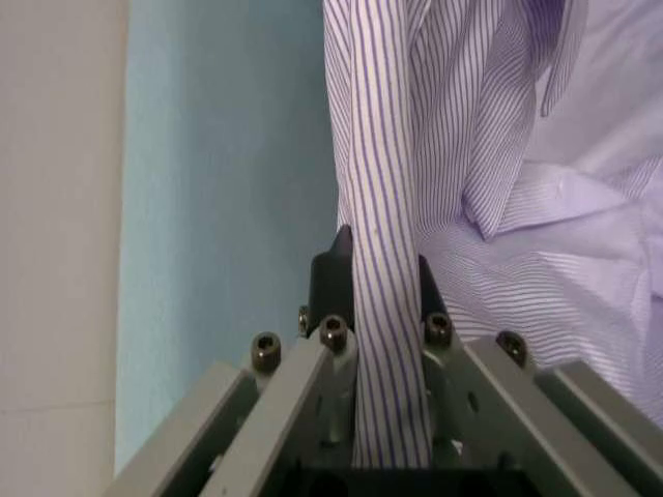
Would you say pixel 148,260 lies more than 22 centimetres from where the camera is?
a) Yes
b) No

a

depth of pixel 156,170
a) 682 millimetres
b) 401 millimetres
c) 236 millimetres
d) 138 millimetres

b

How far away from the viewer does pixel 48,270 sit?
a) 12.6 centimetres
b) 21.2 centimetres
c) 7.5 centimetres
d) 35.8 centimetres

d

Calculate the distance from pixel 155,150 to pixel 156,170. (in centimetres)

2.0 centimetres.

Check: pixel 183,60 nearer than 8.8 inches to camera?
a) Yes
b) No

b

